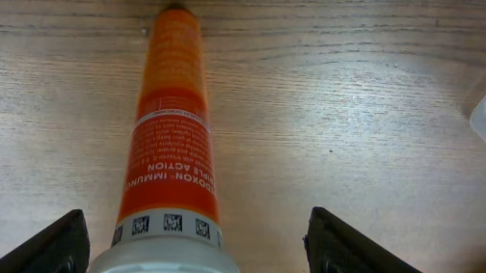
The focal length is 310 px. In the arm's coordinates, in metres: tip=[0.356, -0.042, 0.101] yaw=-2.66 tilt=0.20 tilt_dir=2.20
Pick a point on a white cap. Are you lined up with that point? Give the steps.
White cap: pixel (166, 261)
Spot straight below the gripper: (194, 55)
Gap right in the picture ~ -0.008 m
Gap up in the picture ~ 0.024 m (measured parallel to the ground, though from here the point appears below the landing spot)
Picture right, in the arm's axes = (cos(yaw), sin(yaw)) = (cos(-2.66), sin(-2.66)) = (-0.886, -0.463)
Picture up, in the arm's axes = (-sin(yaw), cos(yaw)) = (0.463, -0.886)
Move = gap right * picture right + gap up * picture up = -0.008 * (-0.886, -0.463) + 0.024 * (0.463, -0.886) = (0.018, -0.018) m
Target = tip + move = (0.356, -0.042) + (0.018, -0.018) = (0.374, -0.060) m
Length of the move = sqrt(0.018**2 + (-0.018)**2) = 0.025 m
Lined up (within 0.02 m)? 0.025 >= 0.02, so no
